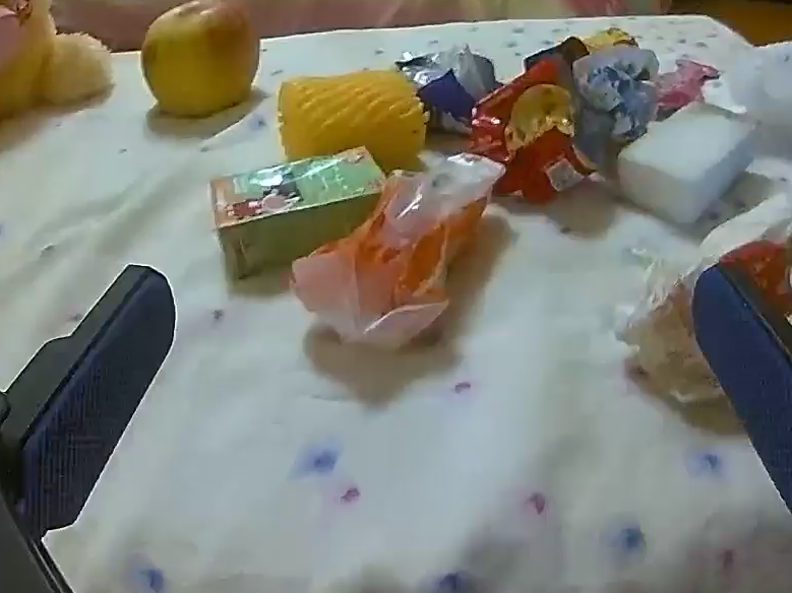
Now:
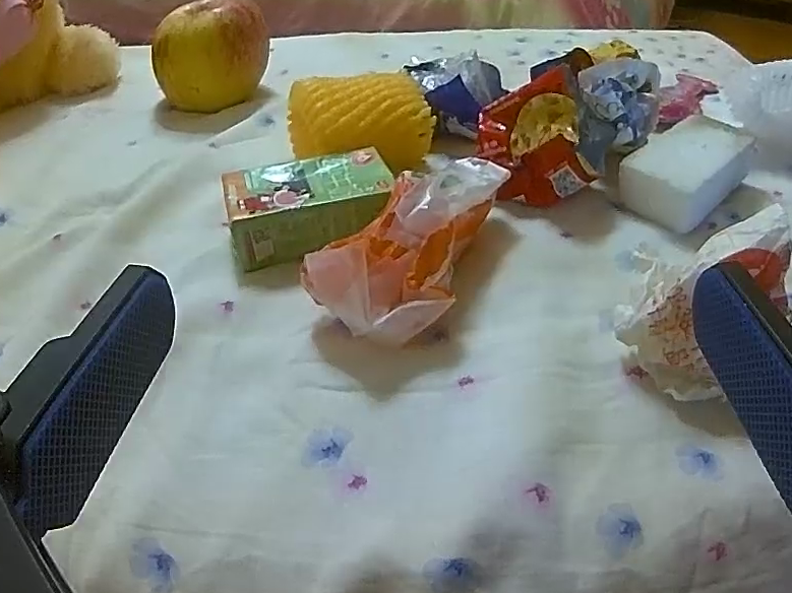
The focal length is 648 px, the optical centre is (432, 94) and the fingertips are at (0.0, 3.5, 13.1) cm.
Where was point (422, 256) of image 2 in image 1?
[413, 258]
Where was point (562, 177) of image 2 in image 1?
[559, 170]
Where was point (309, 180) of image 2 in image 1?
[299, 182]
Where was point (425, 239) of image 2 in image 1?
[416, 241]
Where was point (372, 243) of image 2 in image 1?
[361, 247]
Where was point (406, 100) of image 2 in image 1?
[396, 96]
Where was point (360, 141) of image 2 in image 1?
[350, 141]
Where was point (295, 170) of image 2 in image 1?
[285, 172]
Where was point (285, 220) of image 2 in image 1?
[274, 225]
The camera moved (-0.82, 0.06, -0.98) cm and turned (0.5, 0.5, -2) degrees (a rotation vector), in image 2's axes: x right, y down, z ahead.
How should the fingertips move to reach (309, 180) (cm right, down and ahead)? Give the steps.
Same point in image 1: (299, 182)
Lens distortion: small
Without the rotation = (299, 182) rotated by (-0.5, -0.5, 2) degrees = (290, 183)
Shift in x = 290 - 309 = -19 px
Pixels from centre = 290 - 432 = -142 px
Depth = (focal length * move right - pixels from centre * move ahead) / shift = (648 * (-0.82) - (-142) * (-0.98)) / (-19) = (-531.36 - 139.16) / (-19) = -670.52 / (-19) = 35.3 cm
Right of the camera ~ -6.8 cm
Down from the camera ~ 4.8 cm
From the fingertips = (right, down, depth) - fingertips = (-6.8, 4.8, 35.3) - (0.0, 3.5, 13.1) = (-6.8, 1.3, 22.2) cm
Would closing now pinch that exact spot? no
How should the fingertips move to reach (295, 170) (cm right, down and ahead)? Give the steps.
Same point in image 1: (285, 172)
Lens distortion: small
Without the rotation = (285, 172) rotated by (-0.5, -0.5, 2) degrees = (276, 173)
Shift in x = 276 - 295 = -19 px
Pixels from centre = 276 - 432 = -156 px
Depth = (focal length * move right - pixels from centre * move ahead) / shift = (648 * (-0.82) - (-156) * (-0.98)) / (-19) = (-531.36 - 152.88) / (-19) = -684.24 / (-19) = 36.0 cm
Right of the camera ~ -7.8 cm
Down from the camera ~ 4.3 cm
From the fingertips = (right, down, depth) - fingertips = (-7.8, 4.3, 36.0) - (0.0, 3.5, 13.1) = (-7.8, 0.8, 22.9) cm
Would closing now pinch that exact spot? no
